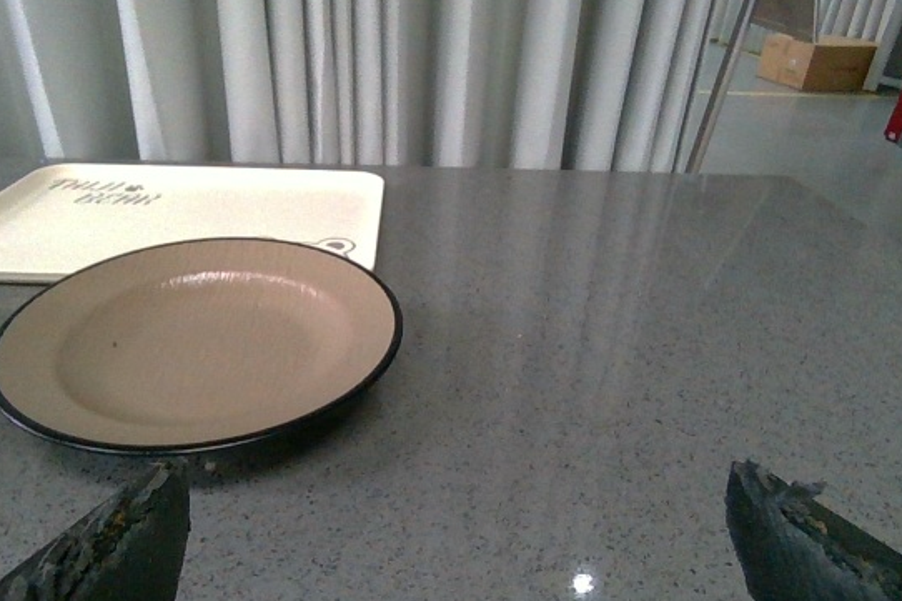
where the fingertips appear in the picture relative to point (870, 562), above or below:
above
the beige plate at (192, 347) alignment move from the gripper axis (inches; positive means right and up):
(-5.2, -5.8)
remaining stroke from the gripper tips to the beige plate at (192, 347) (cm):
27.8
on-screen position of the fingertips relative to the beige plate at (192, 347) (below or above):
below
